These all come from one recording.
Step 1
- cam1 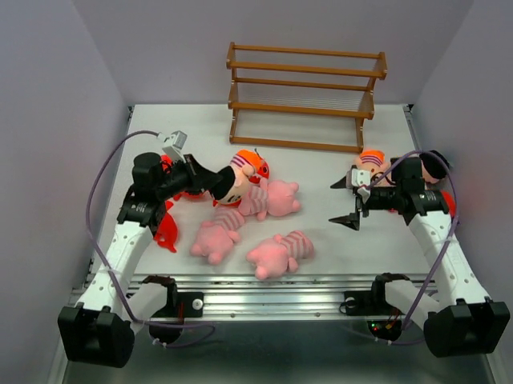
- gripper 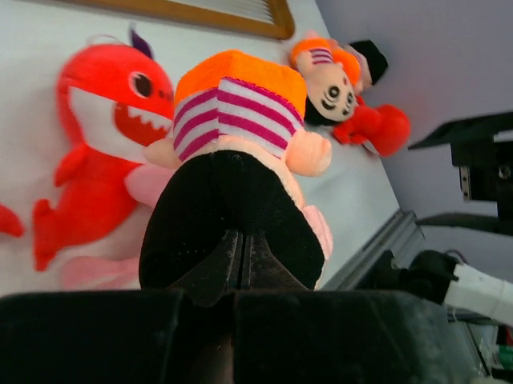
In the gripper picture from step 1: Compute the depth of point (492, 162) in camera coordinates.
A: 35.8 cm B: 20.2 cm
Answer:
A
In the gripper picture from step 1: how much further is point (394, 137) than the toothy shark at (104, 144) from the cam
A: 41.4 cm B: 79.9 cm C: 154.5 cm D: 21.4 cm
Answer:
A
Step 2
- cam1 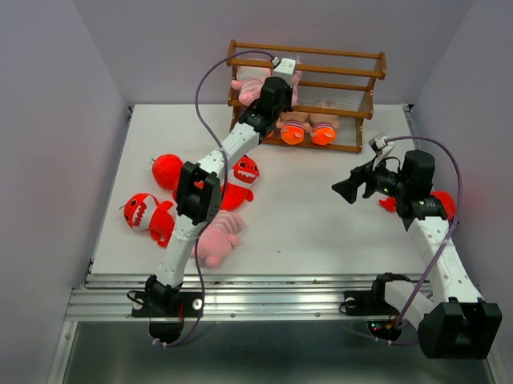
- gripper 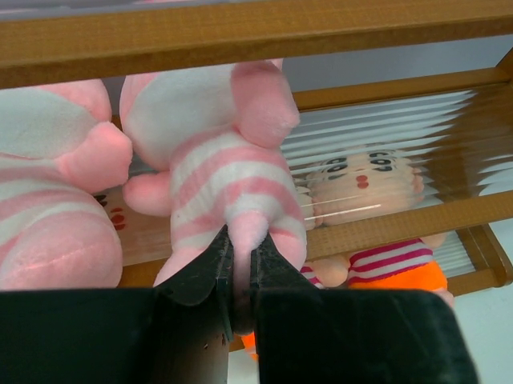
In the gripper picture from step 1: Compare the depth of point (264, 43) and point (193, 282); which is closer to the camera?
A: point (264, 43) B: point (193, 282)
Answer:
B
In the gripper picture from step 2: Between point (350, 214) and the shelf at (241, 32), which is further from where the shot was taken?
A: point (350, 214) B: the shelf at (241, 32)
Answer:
A
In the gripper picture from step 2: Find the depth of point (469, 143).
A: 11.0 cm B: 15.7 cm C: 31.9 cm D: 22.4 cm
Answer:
C
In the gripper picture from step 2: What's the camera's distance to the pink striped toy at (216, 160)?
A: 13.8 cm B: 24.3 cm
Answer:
A
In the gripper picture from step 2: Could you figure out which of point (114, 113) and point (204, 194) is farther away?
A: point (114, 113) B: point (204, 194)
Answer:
A
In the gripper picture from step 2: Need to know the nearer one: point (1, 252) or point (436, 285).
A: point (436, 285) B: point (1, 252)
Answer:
B
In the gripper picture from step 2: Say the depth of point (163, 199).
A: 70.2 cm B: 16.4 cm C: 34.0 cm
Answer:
B
